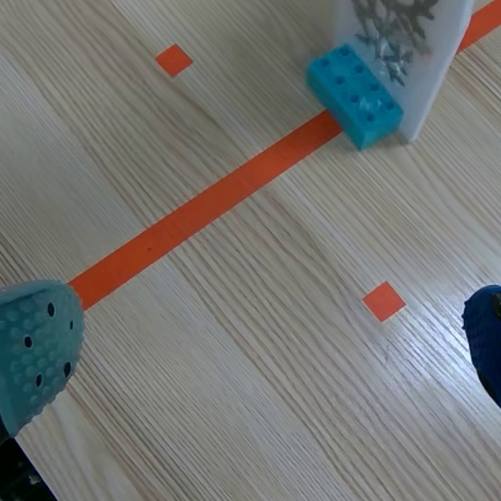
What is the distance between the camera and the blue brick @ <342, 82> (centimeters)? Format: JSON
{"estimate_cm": 31.4}
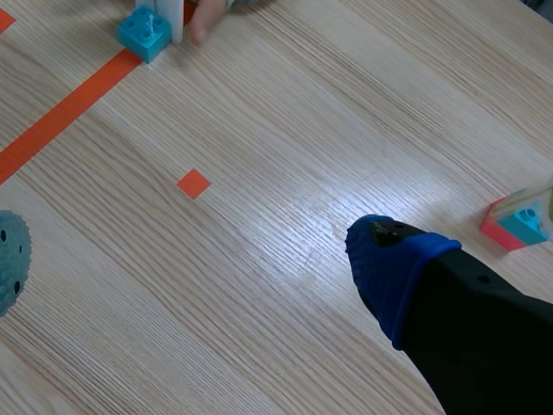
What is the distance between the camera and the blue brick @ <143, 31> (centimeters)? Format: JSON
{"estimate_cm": 34.2}
